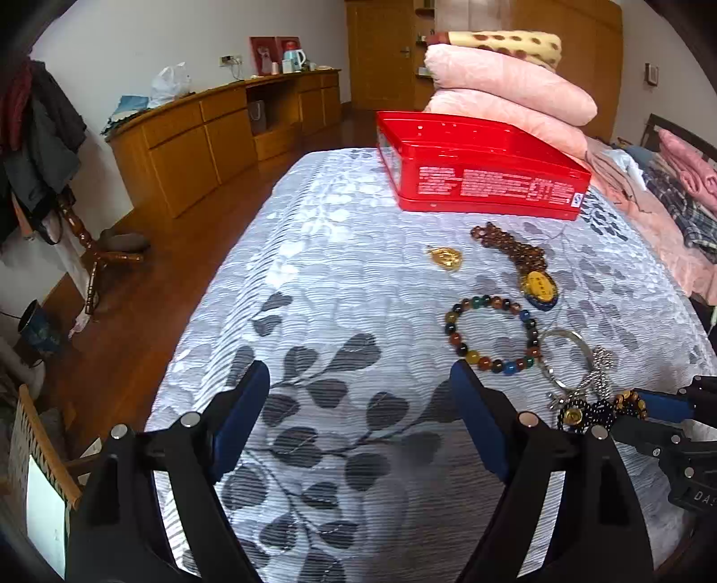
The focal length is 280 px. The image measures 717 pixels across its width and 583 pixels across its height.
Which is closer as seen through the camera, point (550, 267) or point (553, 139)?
point (550, 267)

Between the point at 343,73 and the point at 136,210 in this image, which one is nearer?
the point at 136,210

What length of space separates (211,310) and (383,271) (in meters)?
0.129

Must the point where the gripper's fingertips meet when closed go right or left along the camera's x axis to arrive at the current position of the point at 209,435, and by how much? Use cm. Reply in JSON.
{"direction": "left", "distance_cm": 4.4}

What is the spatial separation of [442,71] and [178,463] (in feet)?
3.591

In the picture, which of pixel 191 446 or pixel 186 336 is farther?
pixel 186 336

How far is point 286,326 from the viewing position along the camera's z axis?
0.553 feet

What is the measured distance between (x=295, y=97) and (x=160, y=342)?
79.83 inches

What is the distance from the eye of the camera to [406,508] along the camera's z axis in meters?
0.094

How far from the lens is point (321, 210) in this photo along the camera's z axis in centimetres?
26.4

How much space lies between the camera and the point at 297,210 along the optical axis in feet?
0.876

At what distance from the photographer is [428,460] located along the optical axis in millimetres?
110

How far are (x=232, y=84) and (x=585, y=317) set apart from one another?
73.92 inches

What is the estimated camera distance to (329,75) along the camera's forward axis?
2.012m

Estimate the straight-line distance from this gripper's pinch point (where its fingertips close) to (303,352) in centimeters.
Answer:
4.1

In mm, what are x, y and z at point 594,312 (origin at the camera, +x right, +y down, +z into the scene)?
(192, 14, 166)

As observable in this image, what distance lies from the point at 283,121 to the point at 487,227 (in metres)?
2.238

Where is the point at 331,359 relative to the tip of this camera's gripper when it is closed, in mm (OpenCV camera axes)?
(-16, 2, 21)

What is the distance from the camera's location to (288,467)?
10.8cm

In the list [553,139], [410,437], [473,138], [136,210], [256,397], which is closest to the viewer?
[256,397]

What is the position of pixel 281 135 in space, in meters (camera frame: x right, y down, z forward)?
(-0.568, -1.141, 1.687)

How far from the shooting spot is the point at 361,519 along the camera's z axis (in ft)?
0.299

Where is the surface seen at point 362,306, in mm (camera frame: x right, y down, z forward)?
(1, 7, 179)

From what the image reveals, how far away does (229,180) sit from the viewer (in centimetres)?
148.2

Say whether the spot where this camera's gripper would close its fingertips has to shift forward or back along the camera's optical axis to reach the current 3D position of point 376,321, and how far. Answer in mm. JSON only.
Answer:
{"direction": "forward", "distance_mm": 39}

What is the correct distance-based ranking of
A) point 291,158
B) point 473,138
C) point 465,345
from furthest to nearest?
1. point 291,158
2. point 473,138
3. point 465,345

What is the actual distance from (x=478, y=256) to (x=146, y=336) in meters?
1.043
